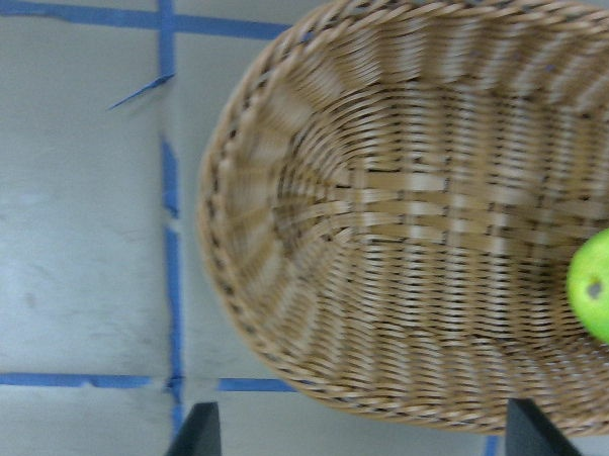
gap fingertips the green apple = 19.1 cm.
